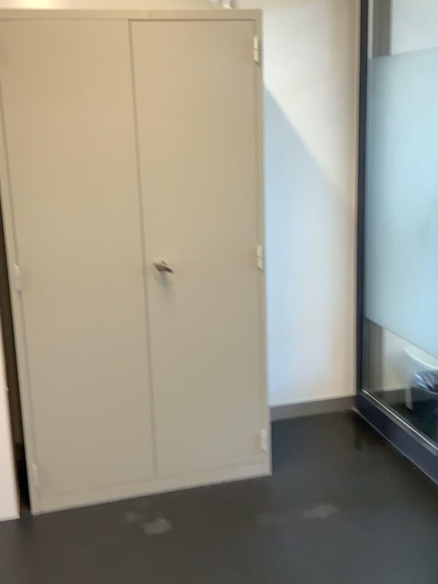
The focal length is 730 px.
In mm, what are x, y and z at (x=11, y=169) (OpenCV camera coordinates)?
(-741, -438, 2605)

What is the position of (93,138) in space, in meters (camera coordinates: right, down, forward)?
(-0.46, -0.56, 2.66)

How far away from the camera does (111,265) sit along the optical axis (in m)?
2.79

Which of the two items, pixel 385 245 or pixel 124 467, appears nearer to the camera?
pixel 124 467

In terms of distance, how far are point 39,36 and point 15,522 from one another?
182 cm

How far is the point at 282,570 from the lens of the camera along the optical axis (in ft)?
8.23

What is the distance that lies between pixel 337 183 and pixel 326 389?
1.05m

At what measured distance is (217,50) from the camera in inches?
106

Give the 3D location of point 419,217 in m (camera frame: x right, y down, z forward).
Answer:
(0.94, -0.35, 3.42)

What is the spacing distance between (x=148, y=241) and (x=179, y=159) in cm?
33

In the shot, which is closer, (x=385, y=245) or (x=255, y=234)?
(x=255, y=234)

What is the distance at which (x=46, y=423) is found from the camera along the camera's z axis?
2853mm

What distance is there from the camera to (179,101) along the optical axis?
2703 millimetres

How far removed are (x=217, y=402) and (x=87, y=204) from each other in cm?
98

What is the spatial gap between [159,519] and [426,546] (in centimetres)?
100

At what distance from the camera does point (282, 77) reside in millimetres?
3325

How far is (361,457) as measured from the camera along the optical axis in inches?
131

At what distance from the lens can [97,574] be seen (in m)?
2.52

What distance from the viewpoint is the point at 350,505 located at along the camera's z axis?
2.91 meters

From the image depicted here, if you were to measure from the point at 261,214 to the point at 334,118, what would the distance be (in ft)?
1.88
